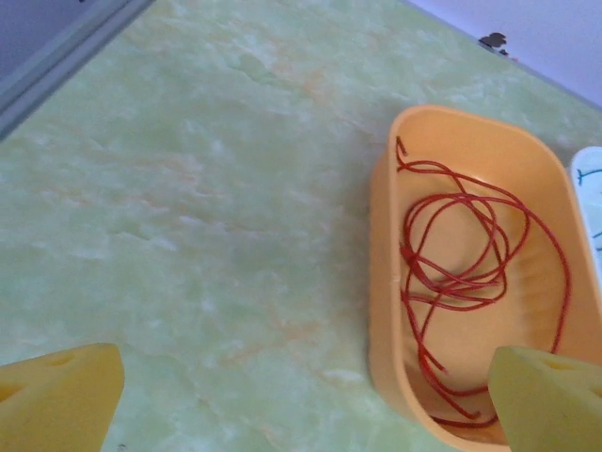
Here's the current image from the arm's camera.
Input: How far does the hand need to go straight ahead to be even with the orange tray @ (385, 236)? [millimeters]
Output: About 148 millimetres
Input: What lateral offset do the fingertips have to make up to be aligned with the orange tray @ (385, 236)? [millimeters]
Output: 53 millimetres to the right
